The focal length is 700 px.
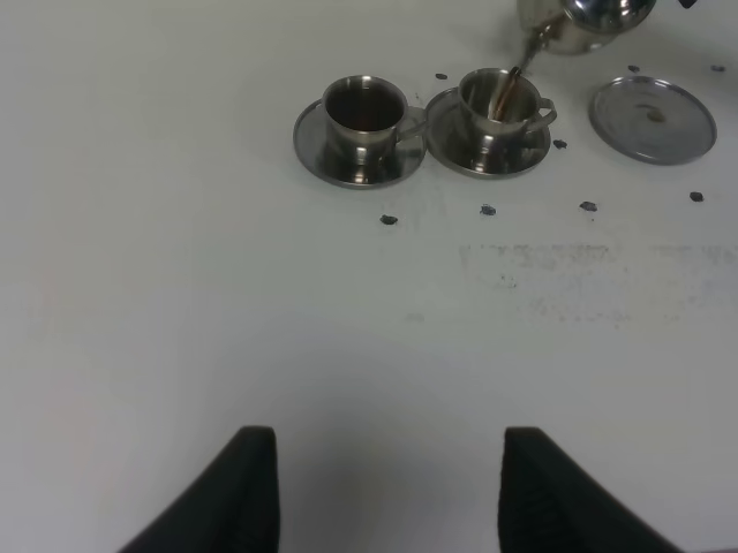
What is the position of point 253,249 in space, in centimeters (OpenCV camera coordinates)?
(-7.8, -2.0, 44.6)

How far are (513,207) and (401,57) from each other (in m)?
0.174

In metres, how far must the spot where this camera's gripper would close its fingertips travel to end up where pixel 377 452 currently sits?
0.259

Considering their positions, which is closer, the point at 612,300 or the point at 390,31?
the point at 612,300

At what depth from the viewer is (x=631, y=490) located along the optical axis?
0.368 metres

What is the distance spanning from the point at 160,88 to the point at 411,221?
22.0cm

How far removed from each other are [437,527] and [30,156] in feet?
1.184

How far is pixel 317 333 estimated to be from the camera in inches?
16.30

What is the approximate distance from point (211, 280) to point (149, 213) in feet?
0.227

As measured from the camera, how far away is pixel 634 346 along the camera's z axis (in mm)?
421

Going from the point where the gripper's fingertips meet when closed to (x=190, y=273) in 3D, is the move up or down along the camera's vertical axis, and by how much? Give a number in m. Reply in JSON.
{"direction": "up", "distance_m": 0.035}

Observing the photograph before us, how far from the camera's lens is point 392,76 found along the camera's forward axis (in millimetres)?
552

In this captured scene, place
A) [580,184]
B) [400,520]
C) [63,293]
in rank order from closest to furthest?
[400,520] → [63,293] → [580,184]

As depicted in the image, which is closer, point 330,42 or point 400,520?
point 400,520

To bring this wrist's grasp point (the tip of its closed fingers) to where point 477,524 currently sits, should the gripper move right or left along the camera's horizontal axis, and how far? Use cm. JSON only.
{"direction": "right", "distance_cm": 4.9}

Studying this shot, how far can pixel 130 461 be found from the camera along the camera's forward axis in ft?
1.192

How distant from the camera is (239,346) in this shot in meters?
0.406

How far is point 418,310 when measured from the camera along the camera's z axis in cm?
42.7

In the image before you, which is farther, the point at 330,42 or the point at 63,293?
the point at 330,42

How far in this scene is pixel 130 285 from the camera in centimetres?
42.5

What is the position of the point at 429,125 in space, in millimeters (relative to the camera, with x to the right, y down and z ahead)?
(40, -114, 513)

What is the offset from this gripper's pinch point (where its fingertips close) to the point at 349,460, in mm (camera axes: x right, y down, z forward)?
(-17, 65, 249)

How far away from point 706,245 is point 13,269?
44.1 centimetres

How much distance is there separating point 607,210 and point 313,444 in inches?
10.15

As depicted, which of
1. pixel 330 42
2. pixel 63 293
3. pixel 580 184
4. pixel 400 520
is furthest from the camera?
pixel 330 42

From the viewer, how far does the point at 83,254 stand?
437mm

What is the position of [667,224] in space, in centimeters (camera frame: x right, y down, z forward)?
(19.7, -3.9, 47.7)
